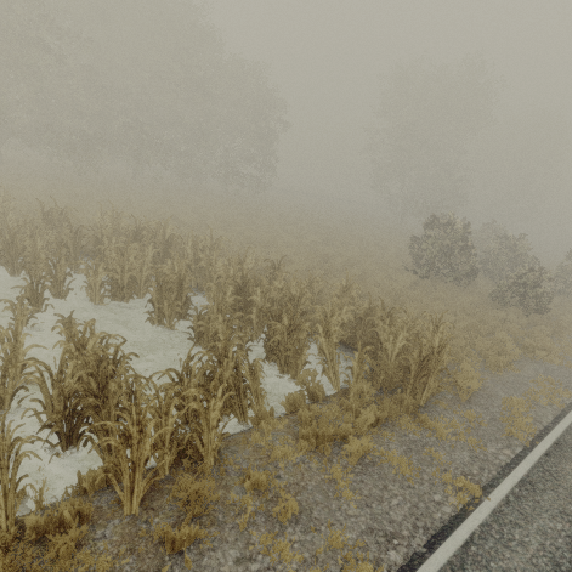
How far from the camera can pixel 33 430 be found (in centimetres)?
708

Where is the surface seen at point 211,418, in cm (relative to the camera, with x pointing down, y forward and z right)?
(195, 568, -108)

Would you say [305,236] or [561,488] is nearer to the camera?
[561,488]

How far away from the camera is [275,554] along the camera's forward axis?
480cm

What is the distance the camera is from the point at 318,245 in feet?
80.9

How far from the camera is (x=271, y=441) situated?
22.3 feet

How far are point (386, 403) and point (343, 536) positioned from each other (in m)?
3.15

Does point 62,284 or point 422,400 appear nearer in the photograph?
point 422,400

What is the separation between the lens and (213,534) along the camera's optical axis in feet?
16.0

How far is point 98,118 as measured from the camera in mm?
28649

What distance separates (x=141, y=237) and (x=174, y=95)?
65.4 ft

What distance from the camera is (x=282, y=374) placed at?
31.0 feet

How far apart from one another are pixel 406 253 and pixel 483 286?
801cm

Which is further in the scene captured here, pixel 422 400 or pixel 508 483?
pixel 422 400

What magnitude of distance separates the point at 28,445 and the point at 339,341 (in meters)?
8.03

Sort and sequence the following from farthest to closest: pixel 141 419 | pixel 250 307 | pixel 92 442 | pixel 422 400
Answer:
pixel 250 307 > pixel 422 400 > pixel 92 442 > pixel 141 419

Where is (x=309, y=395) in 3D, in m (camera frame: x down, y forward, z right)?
(2.48, 8.67, 0.53)

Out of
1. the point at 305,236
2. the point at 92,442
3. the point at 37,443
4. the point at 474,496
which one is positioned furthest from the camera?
the point at 305,236

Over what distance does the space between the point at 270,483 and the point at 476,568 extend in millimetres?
2990

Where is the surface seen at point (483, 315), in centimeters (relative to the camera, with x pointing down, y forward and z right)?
(120, 1548, 807)

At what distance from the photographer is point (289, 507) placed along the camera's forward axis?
5082 millimetres

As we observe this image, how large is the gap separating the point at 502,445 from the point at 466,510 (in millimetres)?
2646
